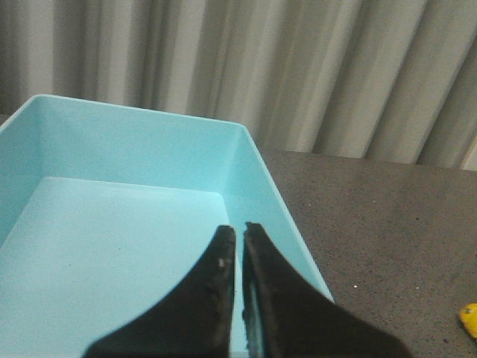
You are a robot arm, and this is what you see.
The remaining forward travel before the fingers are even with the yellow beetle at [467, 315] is 0.20 m.
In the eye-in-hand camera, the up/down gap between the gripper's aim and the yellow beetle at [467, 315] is 0.20 m down.
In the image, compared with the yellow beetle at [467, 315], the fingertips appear higher.
